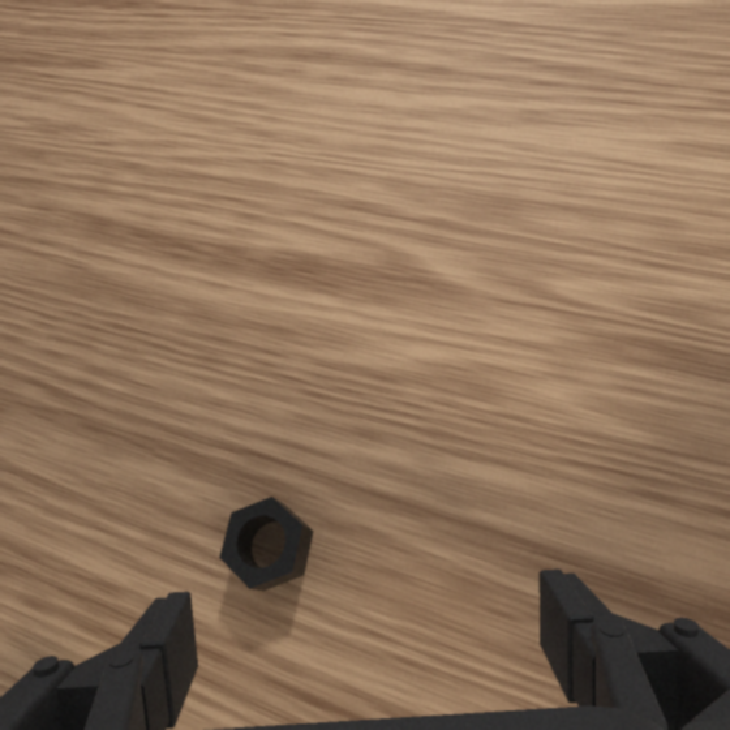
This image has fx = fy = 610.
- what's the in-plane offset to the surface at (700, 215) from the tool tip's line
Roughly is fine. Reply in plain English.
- Needs 127 millimetres to the right and 105 millimetres up to point at the surface at (700, 215).
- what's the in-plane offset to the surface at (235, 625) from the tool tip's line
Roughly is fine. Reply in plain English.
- Needs 43 millimetres to the left and 32 millimetres down to point at the surface at (235, 625).
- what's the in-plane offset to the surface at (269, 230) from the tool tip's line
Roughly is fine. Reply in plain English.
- Needs 40 millimetres to the left and 102 millimetres up to point at the surface at (269, 230).
